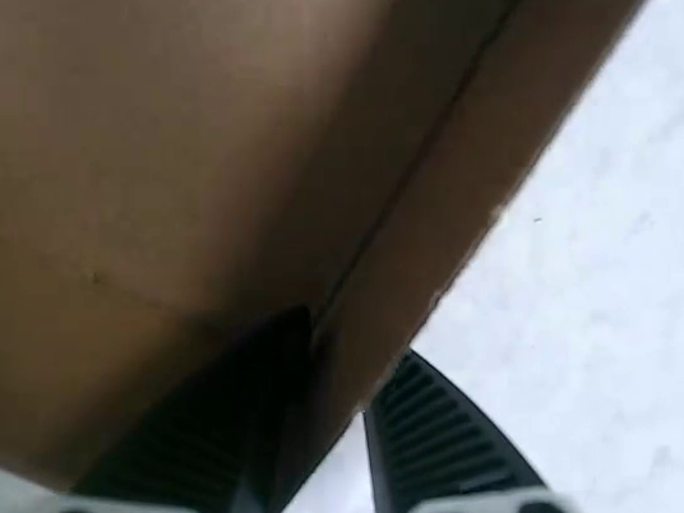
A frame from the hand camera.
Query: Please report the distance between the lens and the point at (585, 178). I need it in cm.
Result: Approximately 14.6 cm.
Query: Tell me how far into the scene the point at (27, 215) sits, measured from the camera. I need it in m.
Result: Depth: 0.142 m.
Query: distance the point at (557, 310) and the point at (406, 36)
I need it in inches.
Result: Around 3.1 in.
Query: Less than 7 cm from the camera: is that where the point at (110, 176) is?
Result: nope
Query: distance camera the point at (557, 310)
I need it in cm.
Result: The depth is 14.9 cm.
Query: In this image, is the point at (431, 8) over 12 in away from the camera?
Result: nope
